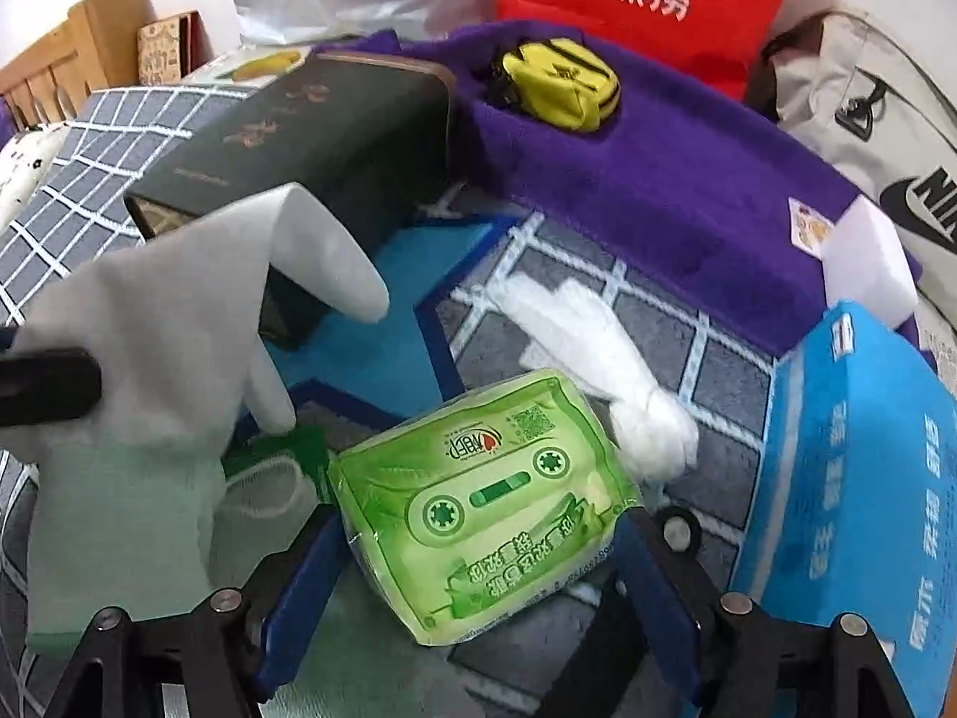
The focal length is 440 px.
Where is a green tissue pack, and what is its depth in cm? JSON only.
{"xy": [473, 509], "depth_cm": 10.7}
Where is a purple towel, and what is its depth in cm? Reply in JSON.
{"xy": [685, 184], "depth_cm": 21.7}
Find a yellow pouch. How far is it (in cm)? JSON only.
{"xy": [557, 80], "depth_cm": 20.3}
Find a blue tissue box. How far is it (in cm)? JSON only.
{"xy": [841, 486], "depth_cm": 8.9}
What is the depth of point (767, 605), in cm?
9.6
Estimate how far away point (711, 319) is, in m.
0.17
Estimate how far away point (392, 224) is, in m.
0.17
